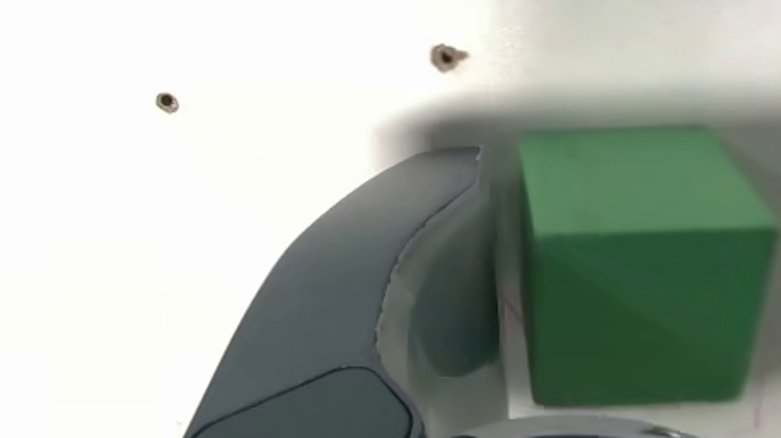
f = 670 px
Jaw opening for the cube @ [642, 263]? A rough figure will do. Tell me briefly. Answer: Roughly 4 cm.
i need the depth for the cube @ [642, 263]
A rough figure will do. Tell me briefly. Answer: Around 11 cm.
